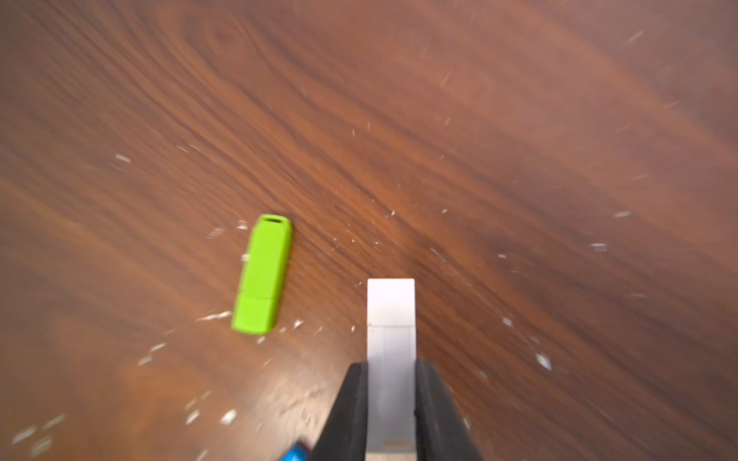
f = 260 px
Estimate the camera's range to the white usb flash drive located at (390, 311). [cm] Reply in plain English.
The depth of the white usb flash drive located at (390, 311) is 9.1 cm.
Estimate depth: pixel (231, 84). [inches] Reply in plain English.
Measured from the camera, pixel (231, 84) is 6.7 in away.
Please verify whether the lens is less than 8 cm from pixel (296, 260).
no
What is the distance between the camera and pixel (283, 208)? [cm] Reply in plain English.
The depth of pixel (283, 208) is 15.1 cm.
